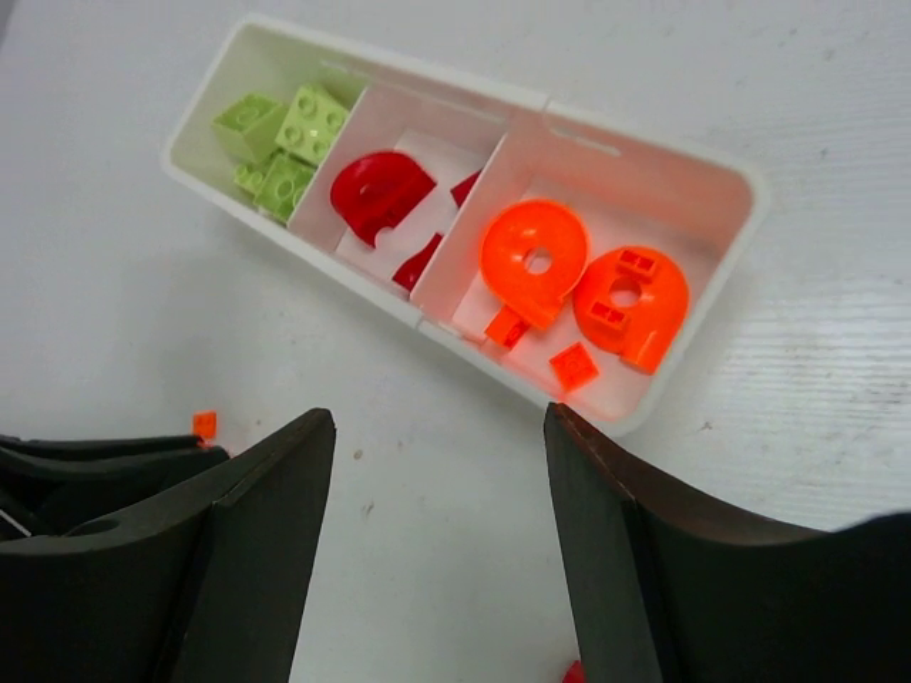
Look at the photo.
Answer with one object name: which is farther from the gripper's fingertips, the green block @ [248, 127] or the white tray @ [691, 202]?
green block

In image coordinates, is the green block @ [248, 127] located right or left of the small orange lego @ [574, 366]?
left

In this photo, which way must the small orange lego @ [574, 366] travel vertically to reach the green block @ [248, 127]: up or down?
up

